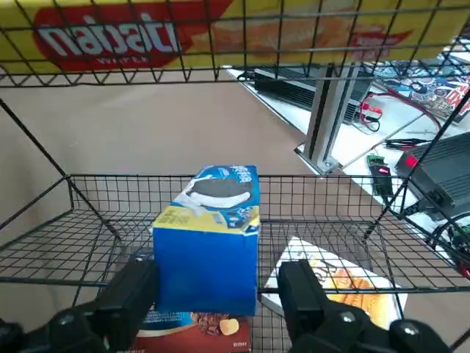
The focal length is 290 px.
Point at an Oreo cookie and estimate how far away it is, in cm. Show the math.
Position in the image: (209, 243)
Edges: (152, 236), (257, 241)
Size in the image = √((257 - 152)² + (241 - 236)²) = 105 px
True size ≈ 5.6 cm
Depth = focal length × true size / size in the image = 290 × 5.6 / 105 = 15.5 cm
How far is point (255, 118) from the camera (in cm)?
62.4
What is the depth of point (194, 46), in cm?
11.2
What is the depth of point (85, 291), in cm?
41.3
